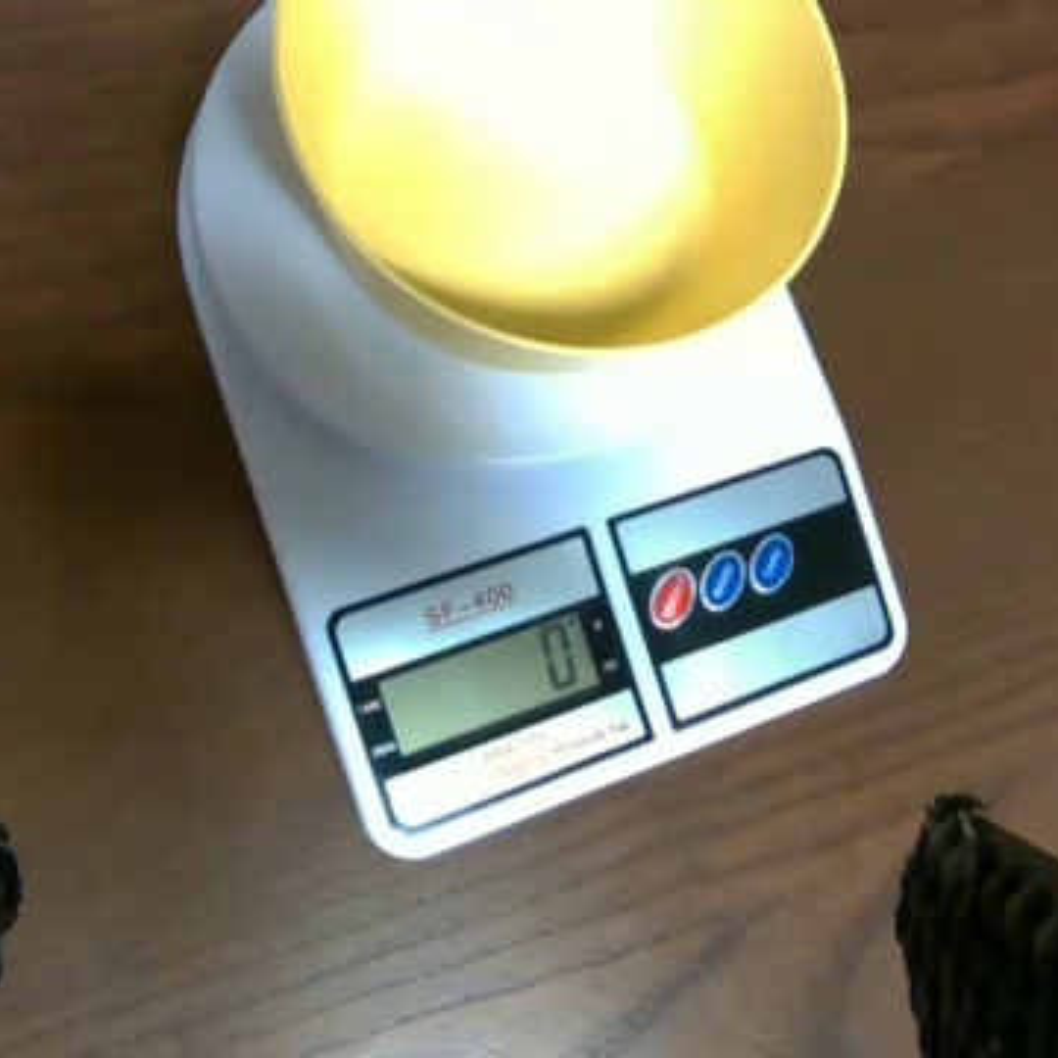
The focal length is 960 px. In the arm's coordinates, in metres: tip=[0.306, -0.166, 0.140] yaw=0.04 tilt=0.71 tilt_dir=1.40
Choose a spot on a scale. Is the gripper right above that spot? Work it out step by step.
Scale: at (295, 442)
Where the gripper would land: (367, 804)
Gap right in the picture ≈ -0.020 m
Gap up in the picture ≈ 0.083 m
Picture right, in the arm's axes = (cos(yaw), sin(yaw)) = (cos(0.04), sin(0.04)) = (0.999, 0.040)
Picture up, in the arm's axes = (-sin(yaw), cos(yaw)) = (-0.040, 0.999)
Move = gap right × picture right + gap up × picture up = -0.020 × (0.999, 0.040) + 0.083 × (-0.040, 0.999) = (-0.023, 0.082) m
Goal = tip + move = (0.306, -0.166) + (-0.023, 0.082) = (0.283, -0.084) m
Distance to move = √((-0.023)² + 0.082²) = 0.085 m
Lined up (within 0.02 m)? 0.085 ≥ 0.02, so no
